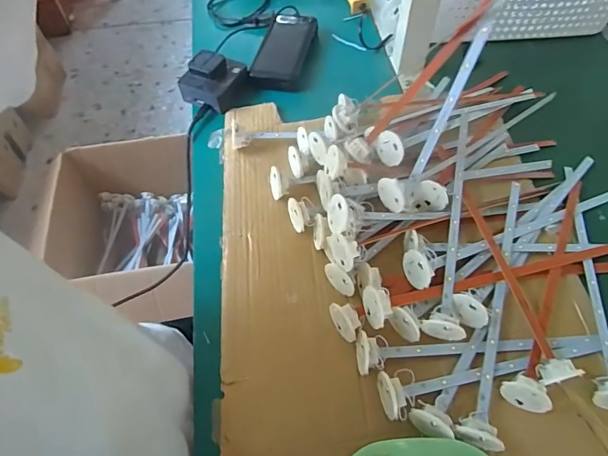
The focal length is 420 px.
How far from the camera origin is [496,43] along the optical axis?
683 millimetres

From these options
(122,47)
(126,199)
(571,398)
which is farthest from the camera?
(122,47)

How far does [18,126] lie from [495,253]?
176.7cm

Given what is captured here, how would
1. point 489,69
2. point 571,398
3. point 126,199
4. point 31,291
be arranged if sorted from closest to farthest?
1. point 31,291
2. point 571,398
3. point 489,69
4. point 126,199

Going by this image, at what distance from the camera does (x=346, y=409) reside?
0.367 metres

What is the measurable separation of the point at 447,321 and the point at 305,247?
166 millimetres

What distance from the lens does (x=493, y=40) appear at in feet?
2.227

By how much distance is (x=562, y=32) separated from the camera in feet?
2.218

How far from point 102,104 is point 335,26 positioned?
1.389 metres

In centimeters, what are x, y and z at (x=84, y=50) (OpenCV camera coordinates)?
(-106.2, -86.1, 204.3)

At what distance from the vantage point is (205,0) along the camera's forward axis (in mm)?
742

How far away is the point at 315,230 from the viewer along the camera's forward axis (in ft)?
1.507

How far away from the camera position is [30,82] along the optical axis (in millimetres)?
336

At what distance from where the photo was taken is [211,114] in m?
0.587

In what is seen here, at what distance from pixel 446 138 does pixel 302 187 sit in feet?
0.654

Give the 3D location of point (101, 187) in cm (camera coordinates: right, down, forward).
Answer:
(-62.3, -12.5, 129.6)

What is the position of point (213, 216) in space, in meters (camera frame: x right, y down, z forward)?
(-0.109, -0.014, 0.504)

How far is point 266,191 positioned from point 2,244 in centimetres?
28.3

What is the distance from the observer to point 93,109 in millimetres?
1733

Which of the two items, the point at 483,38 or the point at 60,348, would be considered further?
the point at 483,38

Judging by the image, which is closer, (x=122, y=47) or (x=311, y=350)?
(x=311, y=350)

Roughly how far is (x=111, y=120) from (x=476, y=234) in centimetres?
165.3
